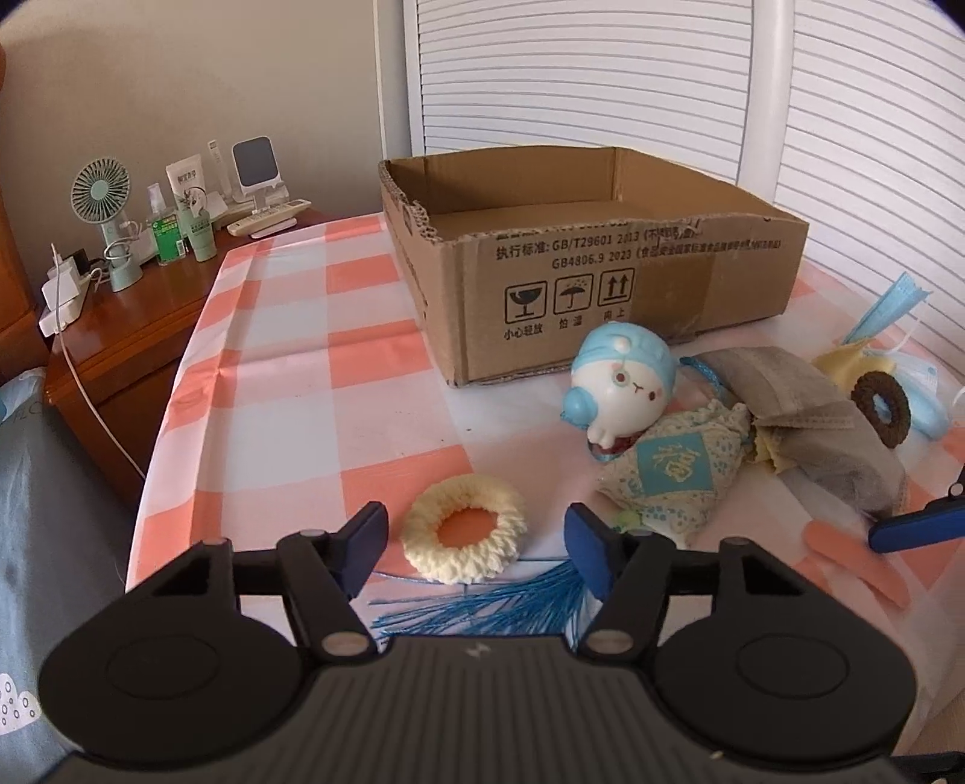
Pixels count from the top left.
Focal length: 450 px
Question: Checking: how far is the cream scrunchie from my camera right now (metres)?
Answer: 0.146

Question: Does the width of the cream scrunchie exceed 0.022 meters? Write 1 for yes and 0 for no.
Answer: 1

Question: Which is farther away in this picture, the cardboard box or the blue tassel at pixel (547, 602)?
Answer: cardboard box

Question: How far is the cream scrunchie at pixel (477, 562) located from the cardboard box at pixel (520, 249) (metres)?
Answer: 0.123

Question: I want to know how far the grey cloth pouch at pixel (812, 426) is from the blue tassel at pixel (547, 602). Measure in metres.
Answer: 0.143

